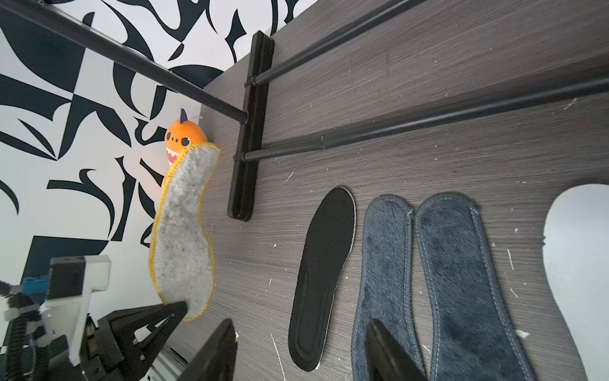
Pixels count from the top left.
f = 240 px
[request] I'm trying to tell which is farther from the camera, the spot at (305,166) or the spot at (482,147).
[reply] spot at (305,166)
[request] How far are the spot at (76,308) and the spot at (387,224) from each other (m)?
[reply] 0.339
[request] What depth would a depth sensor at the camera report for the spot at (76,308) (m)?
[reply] 0.241
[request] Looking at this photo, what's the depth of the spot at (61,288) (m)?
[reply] 0.236
